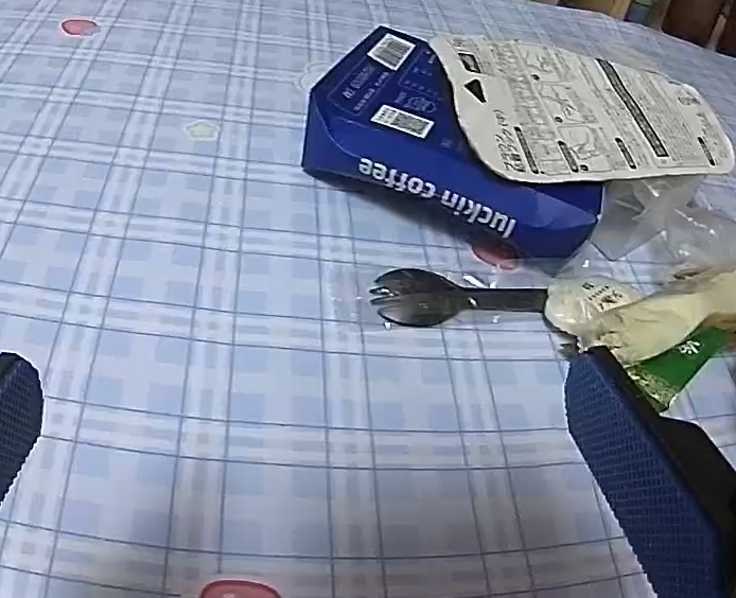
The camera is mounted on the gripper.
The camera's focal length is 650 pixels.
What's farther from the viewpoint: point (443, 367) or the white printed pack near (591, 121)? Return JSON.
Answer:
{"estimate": "white printed pack near (591, 121)"}
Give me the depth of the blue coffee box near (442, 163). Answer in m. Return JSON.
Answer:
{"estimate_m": 0.290}
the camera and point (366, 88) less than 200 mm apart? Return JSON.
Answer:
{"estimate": false}
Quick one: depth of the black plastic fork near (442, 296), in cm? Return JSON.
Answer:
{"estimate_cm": 29.1}
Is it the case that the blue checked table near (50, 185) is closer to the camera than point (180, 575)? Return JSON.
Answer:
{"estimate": false}
